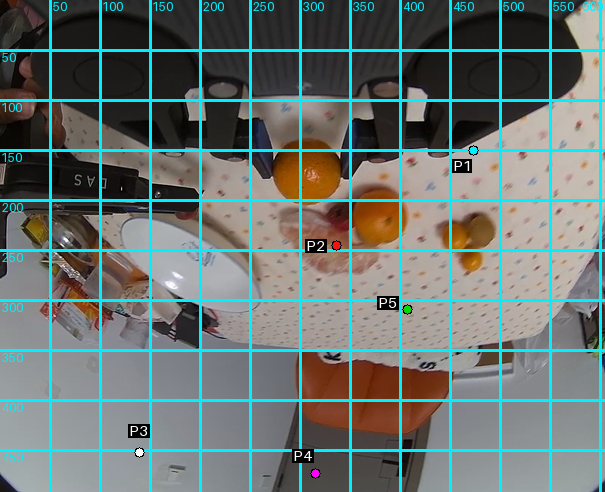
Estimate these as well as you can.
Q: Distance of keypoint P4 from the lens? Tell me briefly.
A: The range from the camera to keypoint P4 is 130.0 cm.
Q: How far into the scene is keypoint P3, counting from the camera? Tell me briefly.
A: The camera sees keypoint P3 at a depth of 73.2 cm.
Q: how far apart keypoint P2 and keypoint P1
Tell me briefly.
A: From keypoint P2 to keypoint P1 it is 14.5 cm.
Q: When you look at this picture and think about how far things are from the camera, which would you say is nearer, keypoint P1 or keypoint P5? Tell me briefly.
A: Out of keypoint P1 and keypoint P5, closest to the camera is keypoint P1.
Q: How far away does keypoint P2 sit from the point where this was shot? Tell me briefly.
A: The distance from the camera to keypoint P2 is 25.7 cm.
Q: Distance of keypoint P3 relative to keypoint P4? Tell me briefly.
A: The distance of keypoint P4 from keypoint P3 is about 110.3 cm.
